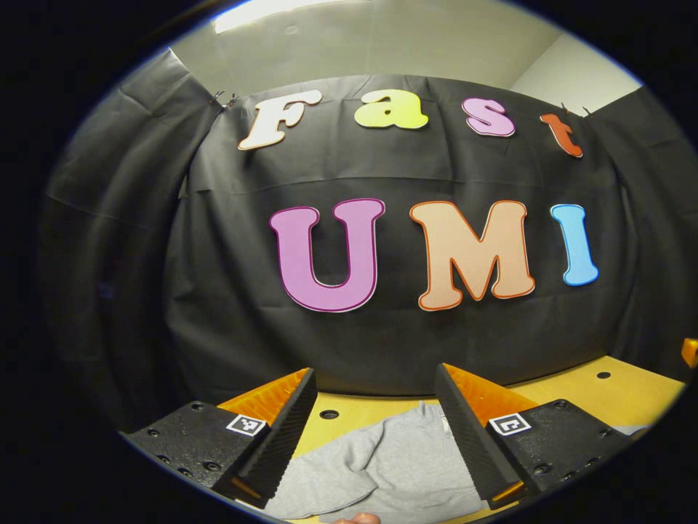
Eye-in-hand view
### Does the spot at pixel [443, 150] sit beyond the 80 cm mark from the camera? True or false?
false

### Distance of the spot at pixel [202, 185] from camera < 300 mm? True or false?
false

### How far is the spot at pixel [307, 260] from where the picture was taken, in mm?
I'd estimate 577 mm.

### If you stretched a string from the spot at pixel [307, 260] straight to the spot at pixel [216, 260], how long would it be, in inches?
Close to 11.4 in.

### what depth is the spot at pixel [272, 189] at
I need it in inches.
Roughly 23.9 in.

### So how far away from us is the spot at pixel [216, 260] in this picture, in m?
Approximately 0.609 m.

